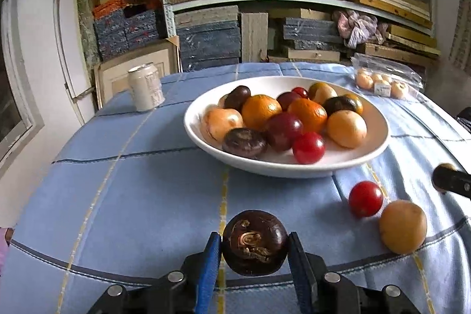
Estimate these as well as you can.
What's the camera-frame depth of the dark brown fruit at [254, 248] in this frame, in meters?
approx. 0.111 m
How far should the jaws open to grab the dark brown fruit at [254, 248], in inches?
approx. 1.4 in
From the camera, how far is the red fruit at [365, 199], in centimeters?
approx. 14.9 cm
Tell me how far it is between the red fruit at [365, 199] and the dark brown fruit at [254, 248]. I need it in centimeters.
approx. 9.9 cm
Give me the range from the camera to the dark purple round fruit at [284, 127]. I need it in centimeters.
approx. 19.5 cm
